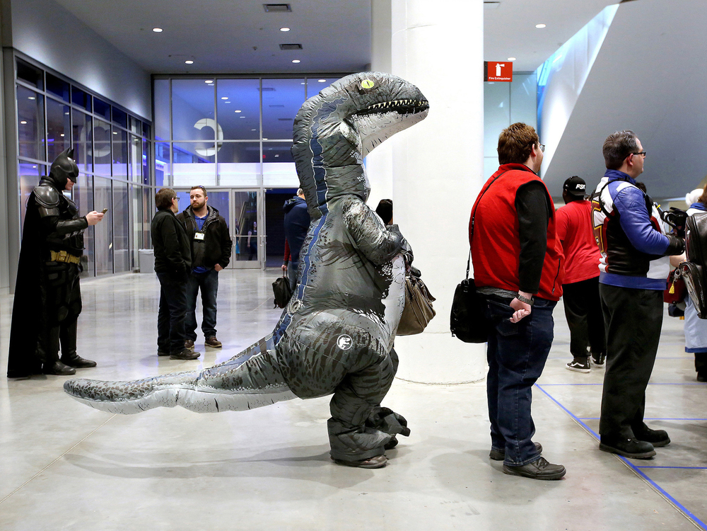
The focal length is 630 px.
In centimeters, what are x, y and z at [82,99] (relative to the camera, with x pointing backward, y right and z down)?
(-1586, -681, -416)

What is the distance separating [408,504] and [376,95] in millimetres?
1904

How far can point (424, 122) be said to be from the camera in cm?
477

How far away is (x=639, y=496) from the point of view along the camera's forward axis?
2.77 metres

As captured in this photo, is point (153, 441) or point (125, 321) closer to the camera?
point (153, 441)

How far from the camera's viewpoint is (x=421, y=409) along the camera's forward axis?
4.22m

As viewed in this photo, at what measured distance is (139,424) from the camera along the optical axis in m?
3.98

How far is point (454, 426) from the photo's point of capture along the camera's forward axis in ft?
12.6

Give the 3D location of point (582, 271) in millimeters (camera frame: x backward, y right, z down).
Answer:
(-5410, 1959, 52)

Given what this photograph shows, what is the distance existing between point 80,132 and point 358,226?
14888 mm

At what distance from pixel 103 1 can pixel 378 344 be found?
14.0 m

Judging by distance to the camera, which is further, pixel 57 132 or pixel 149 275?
pixel 149 275

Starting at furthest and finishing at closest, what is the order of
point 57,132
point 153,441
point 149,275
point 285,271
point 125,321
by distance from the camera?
1. point 149,275
2. point 57,132
3. point 125,321
4. point 285,271
5. point 153,441

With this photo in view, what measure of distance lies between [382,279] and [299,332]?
0.47 m

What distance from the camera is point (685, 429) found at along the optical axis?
3756 millimetres

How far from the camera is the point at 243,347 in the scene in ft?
21.3

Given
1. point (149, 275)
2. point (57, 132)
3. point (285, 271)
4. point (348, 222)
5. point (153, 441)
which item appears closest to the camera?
point (348, 222)

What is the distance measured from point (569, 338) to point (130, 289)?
372 inches

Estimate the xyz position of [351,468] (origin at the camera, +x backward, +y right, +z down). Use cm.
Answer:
(-316, -1, 101)

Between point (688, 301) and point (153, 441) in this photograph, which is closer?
point (153, 441)

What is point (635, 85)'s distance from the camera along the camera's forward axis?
1332cm

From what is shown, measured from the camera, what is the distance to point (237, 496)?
2.84m

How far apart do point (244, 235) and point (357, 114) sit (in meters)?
17.9
